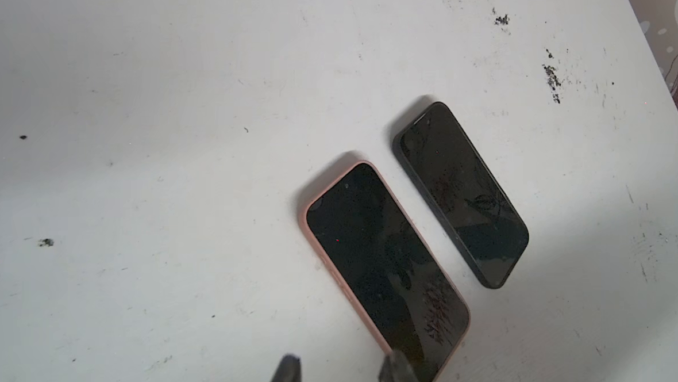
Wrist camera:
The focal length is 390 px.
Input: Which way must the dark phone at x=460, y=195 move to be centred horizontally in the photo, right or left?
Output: left
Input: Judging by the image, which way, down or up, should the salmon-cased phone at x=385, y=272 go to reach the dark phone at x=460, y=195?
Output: up
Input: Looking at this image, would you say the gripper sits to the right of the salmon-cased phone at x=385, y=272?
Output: no
